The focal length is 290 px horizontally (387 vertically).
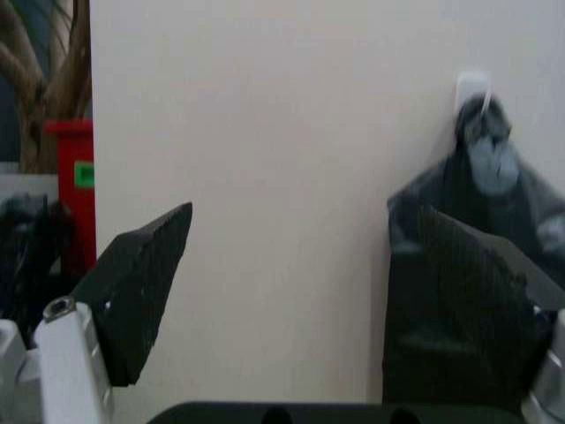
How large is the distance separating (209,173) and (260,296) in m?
0.17

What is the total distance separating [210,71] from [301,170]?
0.589ft

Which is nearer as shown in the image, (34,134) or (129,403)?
(129,403)

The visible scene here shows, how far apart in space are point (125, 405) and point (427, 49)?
65.9 cm

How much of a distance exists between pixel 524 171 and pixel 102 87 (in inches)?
24.37

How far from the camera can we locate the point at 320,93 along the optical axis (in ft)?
1.45

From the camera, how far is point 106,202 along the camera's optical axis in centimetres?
44.6

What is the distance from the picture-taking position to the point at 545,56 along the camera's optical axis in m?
0.44

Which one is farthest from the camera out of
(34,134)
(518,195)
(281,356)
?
(34,134)

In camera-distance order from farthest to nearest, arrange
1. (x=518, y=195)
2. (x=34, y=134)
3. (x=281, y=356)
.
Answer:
(x=34, y=134), (x=281, y=356), (x=518, y=195)

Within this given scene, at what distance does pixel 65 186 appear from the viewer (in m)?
0.62

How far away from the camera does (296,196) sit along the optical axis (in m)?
0.46

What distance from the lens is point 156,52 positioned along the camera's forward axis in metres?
0.43

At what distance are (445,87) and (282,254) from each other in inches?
12.75

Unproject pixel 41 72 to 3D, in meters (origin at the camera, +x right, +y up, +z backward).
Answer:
(-0.635, 0.278, -0.748)

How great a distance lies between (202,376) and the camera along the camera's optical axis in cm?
48.3

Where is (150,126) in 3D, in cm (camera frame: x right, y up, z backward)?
(-20.1, 10.0, -43.7)

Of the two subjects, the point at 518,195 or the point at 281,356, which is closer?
the point at 518,195

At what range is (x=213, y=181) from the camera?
1.473 ft

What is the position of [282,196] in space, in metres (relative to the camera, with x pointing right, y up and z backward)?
(0.001, 0.020, -0.455)

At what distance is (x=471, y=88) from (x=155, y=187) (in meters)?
0.50

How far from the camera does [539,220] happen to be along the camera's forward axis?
39.5 centimetres
